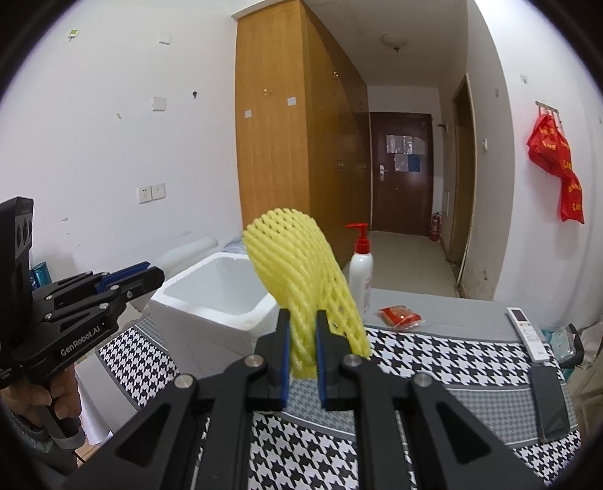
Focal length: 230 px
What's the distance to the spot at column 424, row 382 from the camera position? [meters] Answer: approximately 0.06 meters
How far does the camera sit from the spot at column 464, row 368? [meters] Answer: approximately 0.28 meters
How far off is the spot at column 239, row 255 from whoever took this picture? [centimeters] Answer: approximately 38 centimeters
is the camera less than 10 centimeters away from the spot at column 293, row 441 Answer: no
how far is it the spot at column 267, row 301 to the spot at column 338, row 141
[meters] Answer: approximately 2.01 meters
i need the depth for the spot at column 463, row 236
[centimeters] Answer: approximately 220 centimeters
